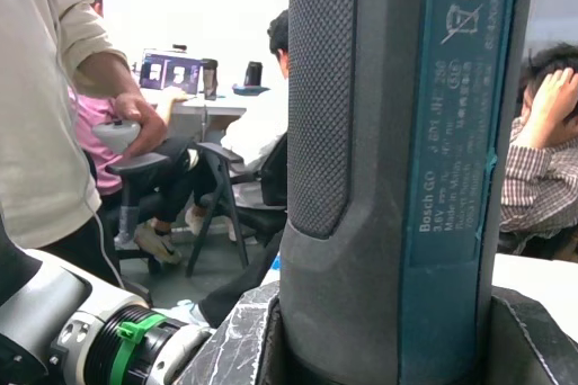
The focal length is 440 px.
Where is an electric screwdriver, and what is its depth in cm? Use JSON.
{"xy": [406, 63], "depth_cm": 5.7}
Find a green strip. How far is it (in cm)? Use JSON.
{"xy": [130, 331], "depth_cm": 23.4}
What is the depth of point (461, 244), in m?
0.065
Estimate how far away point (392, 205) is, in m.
0.061
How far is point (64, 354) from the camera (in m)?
0.235
